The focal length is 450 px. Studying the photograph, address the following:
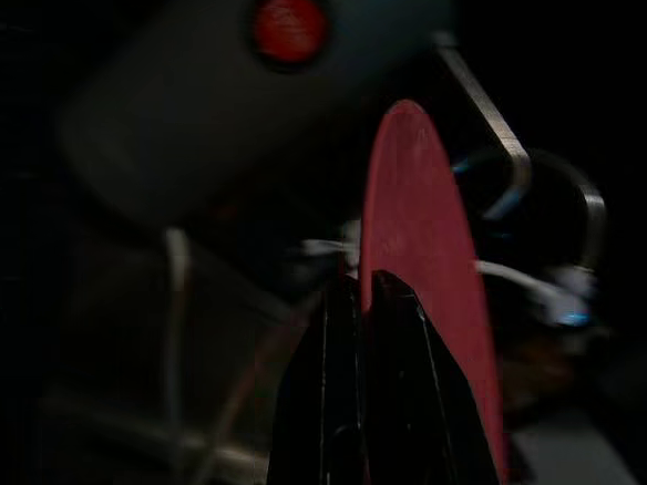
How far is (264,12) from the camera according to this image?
23.3 centimetres

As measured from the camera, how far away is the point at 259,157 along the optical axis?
28.6cm

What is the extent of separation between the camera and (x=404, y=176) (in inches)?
6.49

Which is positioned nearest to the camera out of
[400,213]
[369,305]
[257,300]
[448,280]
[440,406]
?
[440,406]

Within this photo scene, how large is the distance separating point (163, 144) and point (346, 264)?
0.260m

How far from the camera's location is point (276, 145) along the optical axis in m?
0.282

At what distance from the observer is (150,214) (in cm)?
29.5

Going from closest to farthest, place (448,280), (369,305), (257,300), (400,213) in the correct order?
(369,305) < (400,213) < (448,280) < (257,300)

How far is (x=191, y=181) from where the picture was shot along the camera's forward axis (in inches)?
11.11

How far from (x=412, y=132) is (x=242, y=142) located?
0.132 metres

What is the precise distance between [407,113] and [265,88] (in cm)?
11.6

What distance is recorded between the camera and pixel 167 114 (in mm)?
256

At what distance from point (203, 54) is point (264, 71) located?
0.035 metres

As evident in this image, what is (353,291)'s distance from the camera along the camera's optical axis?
0.318ft

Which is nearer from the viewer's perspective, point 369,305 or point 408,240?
point 369,305

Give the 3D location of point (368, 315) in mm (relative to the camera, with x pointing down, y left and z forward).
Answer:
(15, -9, 91)

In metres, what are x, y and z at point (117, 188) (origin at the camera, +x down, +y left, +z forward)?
(-0.033, 0.126, 0.276)

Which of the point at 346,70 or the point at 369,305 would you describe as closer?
the point at 369,305

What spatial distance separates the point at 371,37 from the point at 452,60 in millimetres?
59

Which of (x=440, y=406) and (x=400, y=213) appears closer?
(x=440, y=406)

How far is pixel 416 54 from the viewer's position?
259mm

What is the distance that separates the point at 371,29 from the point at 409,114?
103 mm

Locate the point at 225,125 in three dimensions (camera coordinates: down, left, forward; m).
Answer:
(-0.068, 0.057, 0.259)
